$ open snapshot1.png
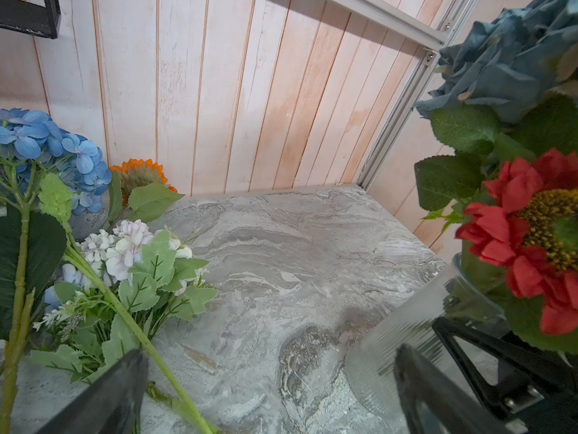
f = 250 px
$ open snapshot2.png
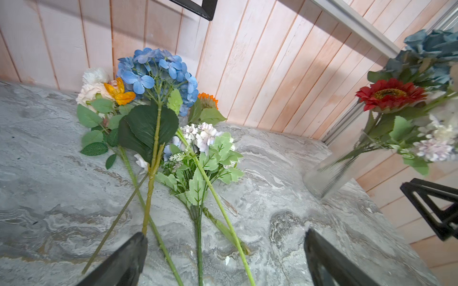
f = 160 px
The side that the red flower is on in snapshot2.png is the right.
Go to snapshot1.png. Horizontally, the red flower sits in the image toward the right.
